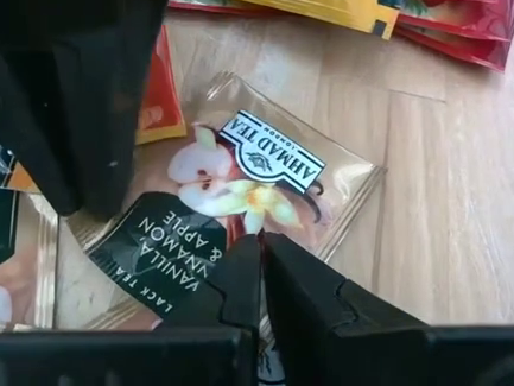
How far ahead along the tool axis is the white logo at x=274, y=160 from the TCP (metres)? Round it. Approx. 0.04 m.
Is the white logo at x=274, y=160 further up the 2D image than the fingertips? Yes.
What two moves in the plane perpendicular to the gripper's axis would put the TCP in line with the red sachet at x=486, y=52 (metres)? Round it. Right: 0.09 m, up: 0.05 m.
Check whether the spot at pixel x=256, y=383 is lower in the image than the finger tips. Yes.
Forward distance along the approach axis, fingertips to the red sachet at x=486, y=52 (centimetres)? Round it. Approx. 5 cm.
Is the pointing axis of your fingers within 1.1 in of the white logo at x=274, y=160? Yes.
